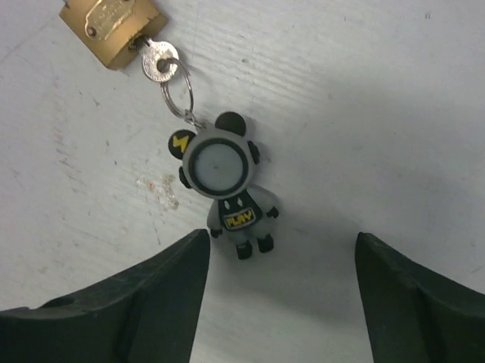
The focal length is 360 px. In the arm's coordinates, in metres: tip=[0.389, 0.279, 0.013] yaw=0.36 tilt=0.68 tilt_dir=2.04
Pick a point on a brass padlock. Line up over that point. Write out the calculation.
Brass padlock: at (109, 24)
Where the gripper would land: (282, 235)
Error right in the image ≈ -0.063 m
Error up in the image ≈ 0.083 m
Image right, in the arm's axes = (cos(yaw), sin(yaw)) = (cos(0.36), sin(0.36)) = (0.936, 0.352)
Image up, in the arm's axes = (-sin(yaw), cos(yaw)) = (-0.352, 0.936)
Move = error right · image right + error up · image up = -0.063 · (0.936, 0.352) + 0.083 · (-0.352, 0.936) = (-0.088, 0.056) m
Goal = tip + move = (0.389, 0.279) + (-0.088, 0.056) = (0.301, 0.335) m
Distance to move = √((-0.088)² + 0.056²) = 0.104 m
Already lined up (within 0.02 m)? 0.104 ≥ 0.02, so no
